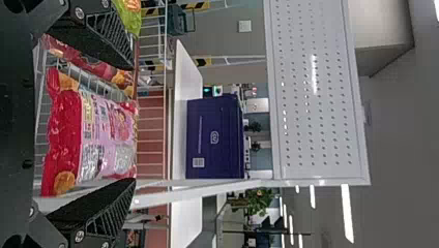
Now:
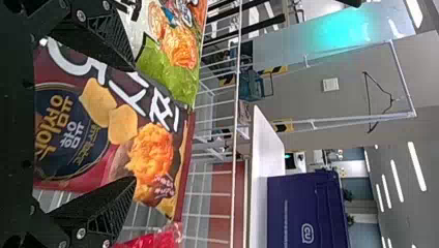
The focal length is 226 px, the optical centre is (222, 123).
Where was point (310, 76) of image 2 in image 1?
[228, 17]
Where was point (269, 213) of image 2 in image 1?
[188, 126]
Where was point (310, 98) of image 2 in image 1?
[227, 37]
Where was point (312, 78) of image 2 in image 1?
[230, 18]
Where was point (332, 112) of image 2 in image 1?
[244, 51]
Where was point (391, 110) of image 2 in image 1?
hidden
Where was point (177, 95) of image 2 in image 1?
[128, 28]
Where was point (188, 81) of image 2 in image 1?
[135, 19]
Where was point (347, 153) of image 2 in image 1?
[259, 91]
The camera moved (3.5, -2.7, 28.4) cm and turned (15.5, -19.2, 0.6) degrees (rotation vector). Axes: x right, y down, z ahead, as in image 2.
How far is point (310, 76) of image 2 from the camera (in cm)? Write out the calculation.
Same point in image 1: (228, 17)
Lens distortion: small
Corrected for the turn = (228, 17) rotated by (-15.5, 19.2, -0.6) degrees = (303, 80)
Disparity in x = 303 - 310 = -7 px, too small to triangulate
Depth: about 218.9 cm
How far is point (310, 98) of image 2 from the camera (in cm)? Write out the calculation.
Same point in image 1: (227, 37)
Lens distortion: small
Corrected for the turn = (227, 37) rotated by (-15.5, 19.2, -0.6) degrees = (303, 99)
Disparity in x = 303 - 310 = -7 px, too small to triangulate
Depth: about 210.0 cm
